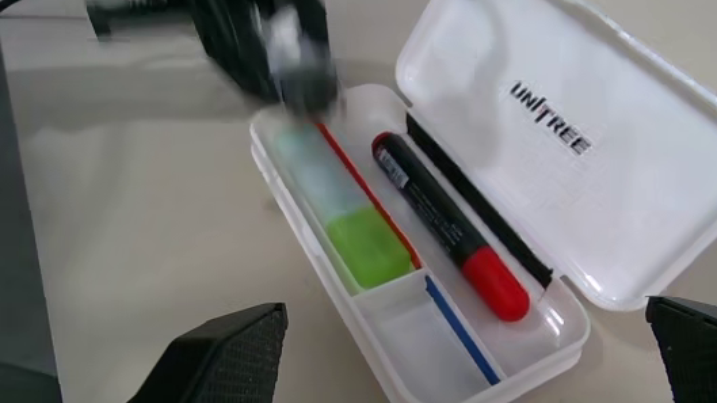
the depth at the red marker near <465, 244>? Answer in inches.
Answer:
It's roughly 9.7 inches from the lens.
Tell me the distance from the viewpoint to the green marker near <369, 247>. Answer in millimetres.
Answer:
Roughly 242 millimetres from the viewpoint.
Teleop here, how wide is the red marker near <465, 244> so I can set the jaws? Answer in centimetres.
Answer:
I'd put it at 1.7 centimetres.
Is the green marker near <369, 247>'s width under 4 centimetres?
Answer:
yes
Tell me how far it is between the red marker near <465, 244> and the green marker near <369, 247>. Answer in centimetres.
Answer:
It's about 4.4 centimetres.
